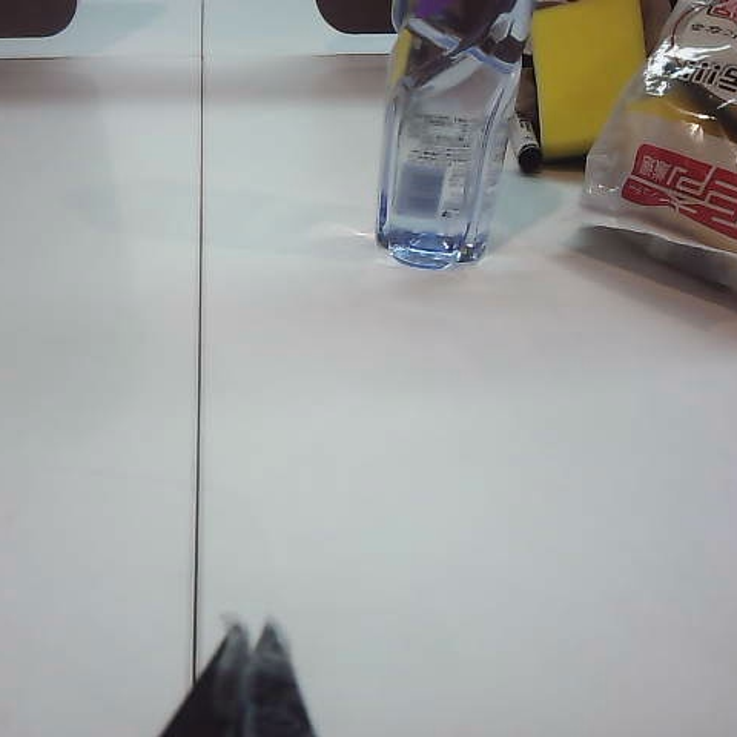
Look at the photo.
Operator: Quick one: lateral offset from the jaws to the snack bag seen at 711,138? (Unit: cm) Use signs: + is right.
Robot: 18
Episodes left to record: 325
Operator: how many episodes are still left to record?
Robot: There are 325 episodes left to record.
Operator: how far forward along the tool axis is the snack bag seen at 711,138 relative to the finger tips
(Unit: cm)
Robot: 27
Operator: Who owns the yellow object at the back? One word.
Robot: Unknown
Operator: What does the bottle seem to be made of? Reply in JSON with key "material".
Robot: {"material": "clear plastic"}
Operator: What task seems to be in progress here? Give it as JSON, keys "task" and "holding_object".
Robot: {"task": "unclear, gripper is over a mostly empty white surface with items at the far side", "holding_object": false}
